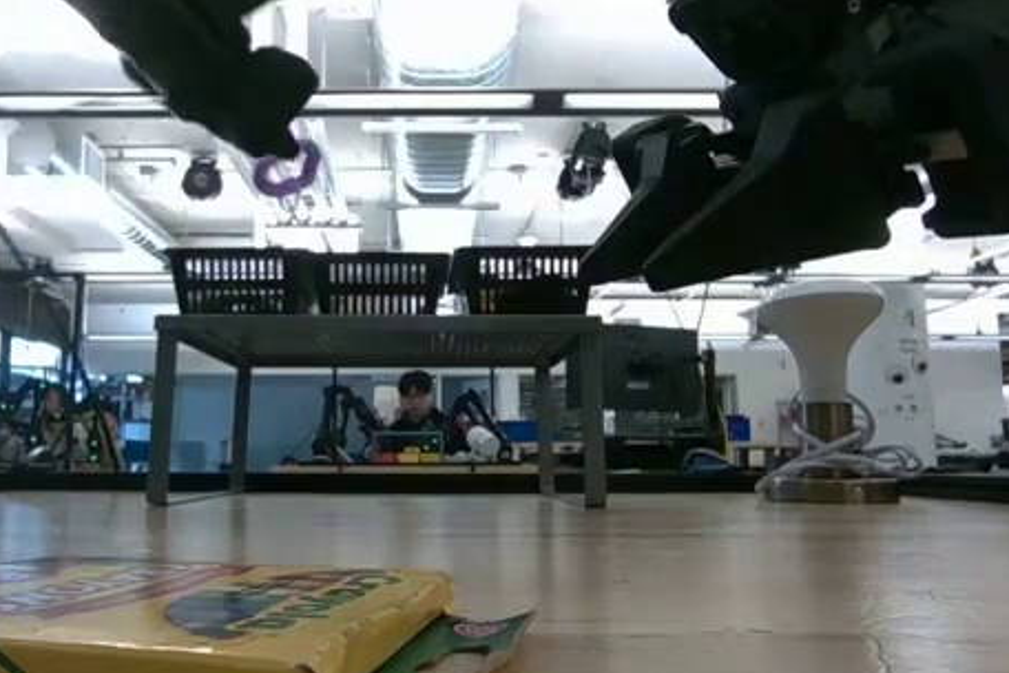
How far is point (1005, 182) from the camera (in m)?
0.208
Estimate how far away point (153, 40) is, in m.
0.412
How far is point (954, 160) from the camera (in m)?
0.236
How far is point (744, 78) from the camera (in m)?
0.303
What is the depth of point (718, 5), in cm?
27.7
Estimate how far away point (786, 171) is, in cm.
24.8
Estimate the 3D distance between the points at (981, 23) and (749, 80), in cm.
10.5
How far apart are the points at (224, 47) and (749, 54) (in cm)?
30.0
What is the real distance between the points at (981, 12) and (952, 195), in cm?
9.7
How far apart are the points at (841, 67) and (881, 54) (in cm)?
3.7
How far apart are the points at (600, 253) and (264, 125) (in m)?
0.213
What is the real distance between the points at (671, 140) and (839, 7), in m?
0.074
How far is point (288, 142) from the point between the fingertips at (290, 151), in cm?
1.7
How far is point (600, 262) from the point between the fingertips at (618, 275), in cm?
2.3
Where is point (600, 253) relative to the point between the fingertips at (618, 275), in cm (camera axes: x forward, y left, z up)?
2.1, 0.2, 1.2
